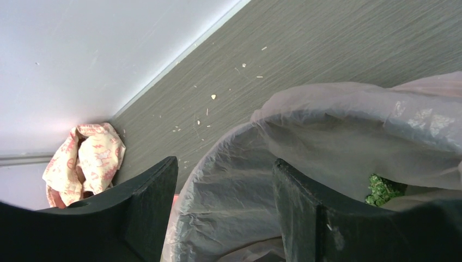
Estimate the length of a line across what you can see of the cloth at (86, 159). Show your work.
Actual size ≈ 24.4 cm
Endpoints: (43, 178), (123, 144)
Size in the image = sqrt((123 - 43)^2 + (178 - 144)^2) = 87 px
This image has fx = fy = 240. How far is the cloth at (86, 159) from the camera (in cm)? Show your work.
Distance from the camera = focal length * actual size / size in the image = 240 * 24.4 / 87 = 67.3 cm
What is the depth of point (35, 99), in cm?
54.4
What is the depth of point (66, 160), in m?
0.652
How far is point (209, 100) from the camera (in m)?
0.506
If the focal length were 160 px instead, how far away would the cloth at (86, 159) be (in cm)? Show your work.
Distance from the camera = focal length * actual size / size in the image = 160 * 24.4 / 87 = 44.9 cm
